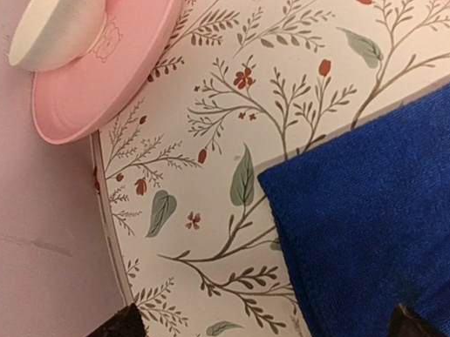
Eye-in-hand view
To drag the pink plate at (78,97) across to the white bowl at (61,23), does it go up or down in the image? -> Up
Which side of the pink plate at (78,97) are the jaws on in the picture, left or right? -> Right
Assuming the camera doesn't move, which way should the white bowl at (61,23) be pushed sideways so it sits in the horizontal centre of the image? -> Right
